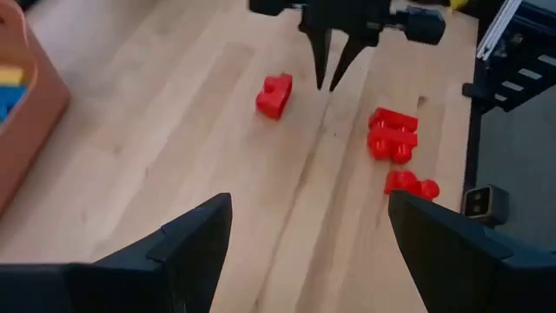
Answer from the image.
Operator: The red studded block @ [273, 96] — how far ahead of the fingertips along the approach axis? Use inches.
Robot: 12.2 inches
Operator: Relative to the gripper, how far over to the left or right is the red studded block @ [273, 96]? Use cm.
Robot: left by 2.1 centimeters
